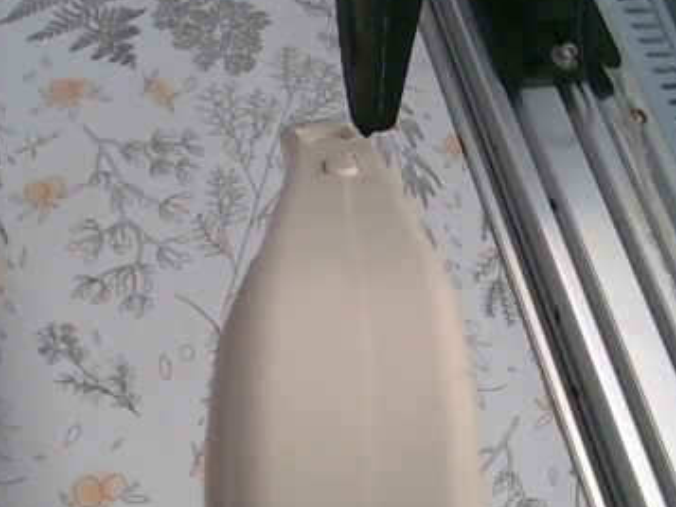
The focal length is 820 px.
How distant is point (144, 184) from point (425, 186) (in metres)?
0.135

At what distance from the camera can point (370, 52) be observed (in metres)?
0.156

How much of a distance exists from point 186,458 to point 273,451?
28.0 cm

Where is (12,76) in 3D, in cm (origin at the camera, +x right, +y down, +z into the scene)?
(-15.7, -8.5, 39.7)

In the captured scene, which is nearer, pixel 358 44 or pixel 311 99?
pixel 358 44

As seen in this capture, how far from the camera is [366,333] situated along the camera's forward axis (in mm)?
65

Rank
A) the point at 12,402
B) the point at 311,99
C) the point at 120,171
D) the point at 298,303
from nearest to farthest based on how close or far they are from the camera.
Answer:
the point at 298,303 < the point at 12,402 < the point at 120,171 < the point at 311,99

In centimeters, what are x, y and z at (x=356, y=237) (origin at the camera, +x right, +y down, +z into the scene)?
(0.2, -0.1, 7.2)

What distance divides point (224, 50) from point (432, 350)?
15.04 inches

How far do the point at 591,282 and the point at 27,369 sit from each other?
0.259m

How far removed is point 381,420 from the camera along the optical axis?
0.062 meters

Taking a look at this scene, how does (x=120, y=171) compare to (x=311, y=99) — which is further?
(x=311, y=99)

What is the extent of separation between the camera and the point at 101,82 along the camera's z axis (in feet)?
1.323

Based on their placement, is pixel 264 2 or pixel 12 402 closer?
pixel 12 402

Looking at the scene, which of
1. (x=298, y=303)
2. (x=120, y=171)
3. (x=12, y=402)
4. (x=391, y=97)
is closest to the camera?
(x=298, y=303)

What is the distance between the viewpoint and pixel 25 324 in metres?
0.341

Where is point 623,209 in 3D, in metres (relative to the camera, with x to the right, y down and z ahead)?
(0.145, -0.022, 0.417)

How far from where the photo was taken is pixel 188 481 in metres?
0.322

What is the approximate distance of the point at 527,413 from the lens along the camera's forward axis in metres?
0.360

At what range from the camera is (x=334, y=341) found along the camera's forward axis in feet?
0.212

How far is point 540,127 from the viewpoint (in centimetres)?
43.3

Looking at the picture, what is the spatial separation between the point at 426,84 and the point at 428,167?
5.2cm

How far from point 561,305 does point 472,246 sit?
0.164 feet
